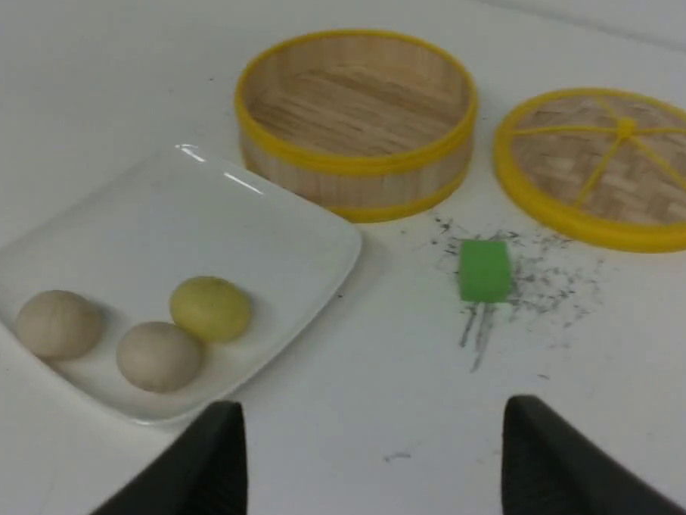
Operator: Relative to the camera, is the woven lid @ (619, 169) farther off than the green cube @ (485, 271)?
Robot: Yes
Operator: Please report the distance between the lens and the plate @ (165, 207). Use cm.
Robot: 60.1
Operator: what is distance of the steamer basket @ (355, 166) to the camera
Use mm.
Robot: 551
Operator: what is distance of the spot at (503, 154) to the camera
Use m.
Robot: 0.625
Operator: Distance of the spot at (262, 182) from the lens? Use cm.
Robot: 60.3
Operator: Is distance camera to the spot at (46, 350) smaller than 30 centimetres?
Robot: No
